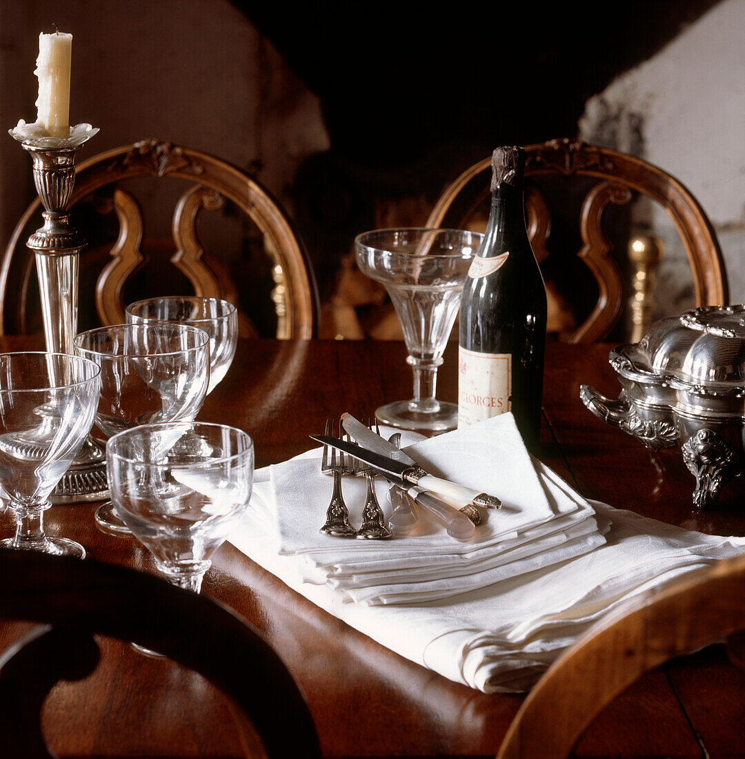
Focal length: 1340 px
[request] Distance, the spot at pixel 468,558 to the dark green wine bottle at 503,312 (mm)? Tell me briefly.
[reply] I'd say 328 millimetres.
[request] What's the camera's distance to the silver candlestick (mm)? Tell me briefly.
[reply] Roughly 1131 millimetres from the viewpoint.
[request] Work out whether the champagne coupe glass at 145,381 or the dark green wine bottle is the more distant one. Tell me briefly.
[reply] The dark green wine bottle is the farther one.
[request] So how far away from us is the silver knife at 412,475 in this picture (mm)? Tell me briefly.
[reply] 1025 millimetres or so.
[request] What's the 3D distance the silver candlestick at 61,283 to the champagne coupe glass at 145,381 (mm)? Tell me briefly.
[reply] roughly 153 millimetres
